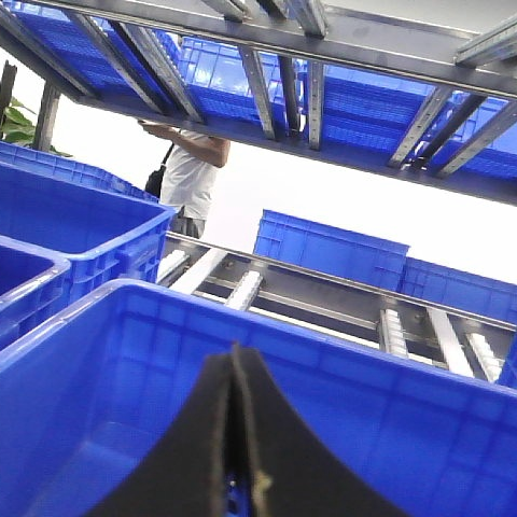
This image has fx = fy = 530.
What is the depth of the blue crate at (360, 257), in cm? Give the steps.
Physical span: about 42.5 cm
Opposite edges: (258, 232), (402, 268)
Apparent span = sqrt((402 - 258)^2 + (268 - 232)^2) = 148 px
Depth = focal length * physical span / apparent span = 530 * 42.5 / 148 = 152.2 cm
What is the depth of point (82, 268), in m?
0.568
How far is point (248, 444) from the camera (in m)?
0.079
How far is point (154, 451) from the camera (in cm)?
7.5
